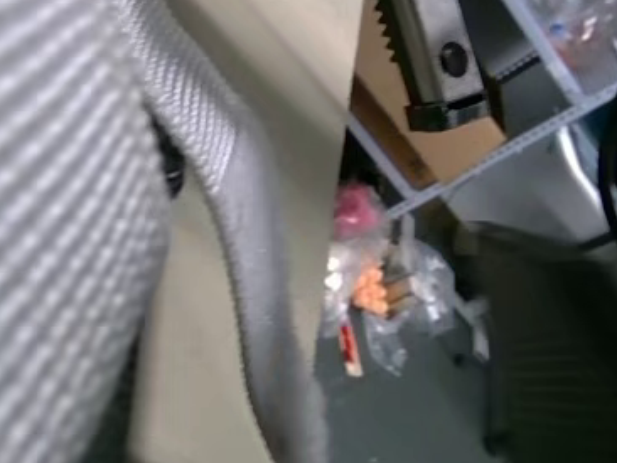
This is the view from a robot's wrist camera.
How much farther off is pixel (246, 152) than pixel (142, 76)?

Pixel (246, 152) is 0.9 inches farther back.

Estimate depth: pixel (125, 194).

I'd estimate 3.2 inches.

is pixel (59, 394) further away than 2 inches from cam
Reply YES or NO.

YES

